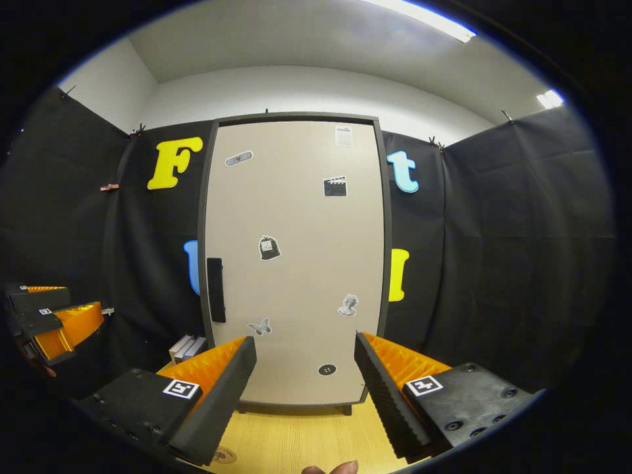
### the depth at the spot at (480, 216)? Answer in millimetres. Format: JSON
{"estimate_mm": 734}

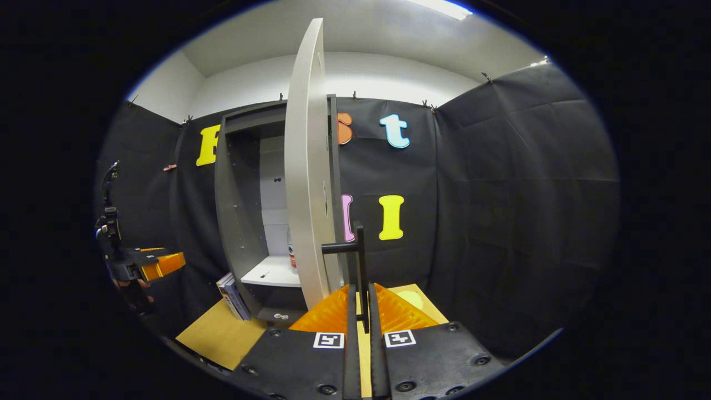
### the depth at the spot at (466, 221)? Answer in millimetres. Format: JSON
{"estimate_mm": 778}

